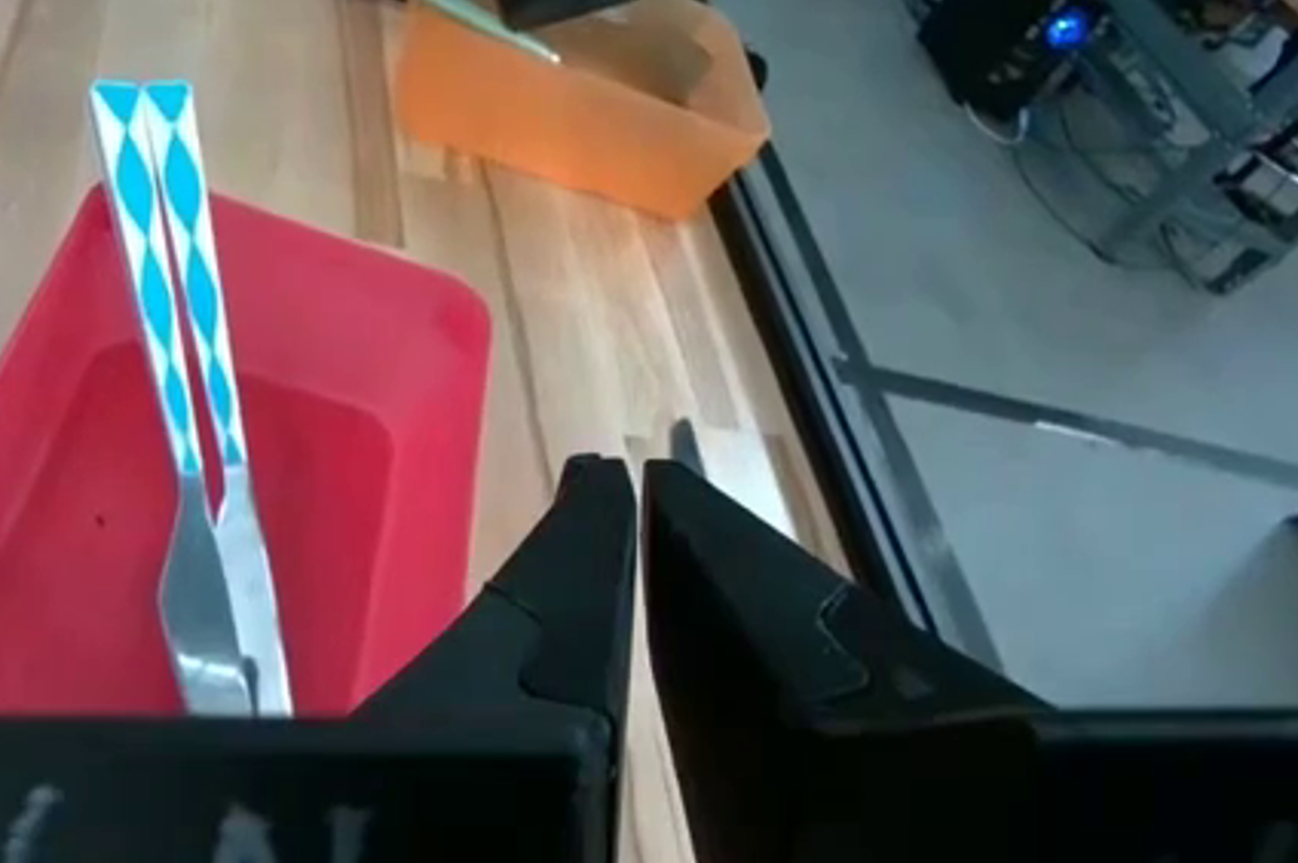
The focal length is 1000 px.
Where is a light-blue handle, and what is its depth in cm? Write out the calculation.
Position in the image: (114, 93)
Edge pixels: (111, 81), (187, 475)
Size in the image = sqrt((187 - 111)**2 + (475 - 81)**2) = 401 px
Actual size ~ 11.8 cm
Distance = focal length * actual size / size in the image = 1000 * 11.8 / 401 = 29.4 cm
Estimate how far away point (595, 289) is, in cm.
46.7
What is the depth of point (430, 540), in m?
0.299
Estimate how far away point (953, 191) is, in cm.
278.4
